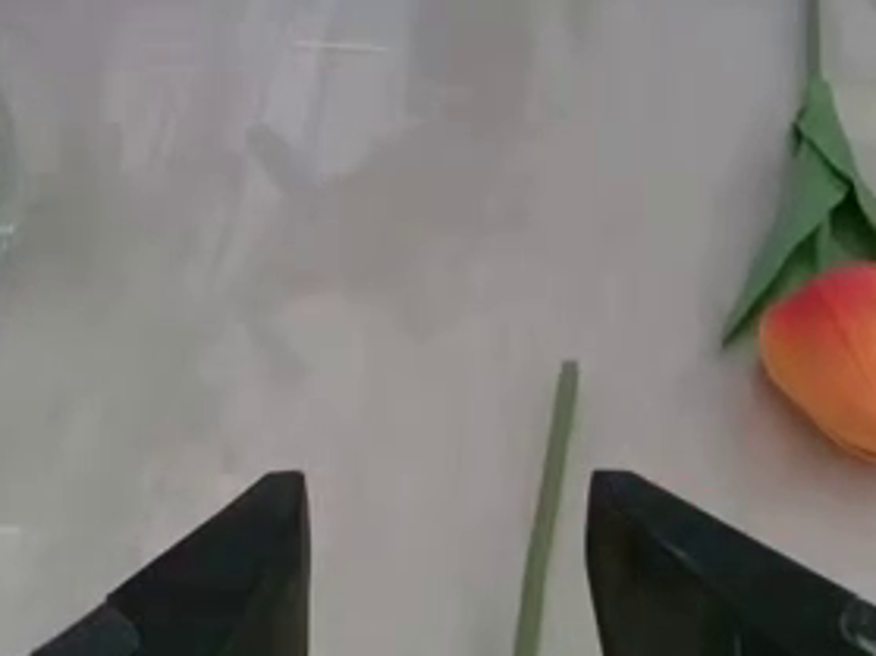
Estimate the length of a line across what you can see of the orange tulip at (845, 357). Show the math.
Real size ≈ 4.1 cm
Edge pixels: (830, 270), (862, 456)
Apparent size = √((862 − 830)² + (456 − 270)²) = 189 px
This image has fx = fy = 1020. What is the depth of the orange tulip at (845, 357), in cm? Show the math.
Distance from the camera = focal length × real size ÷ apparent size = 1020 × 4.1 ÷ 189 = 22.1 cm
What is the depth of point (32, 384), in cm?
23.6
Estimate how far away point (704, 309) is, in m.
0.261
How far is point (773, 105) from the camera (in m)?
0.322
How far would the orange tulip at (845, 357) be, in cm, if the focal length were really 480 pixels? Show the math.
Distance from the camera = focal length × real size ÷ apparent size = 480 × 4.1 ÷ 189 = 10.4 cm
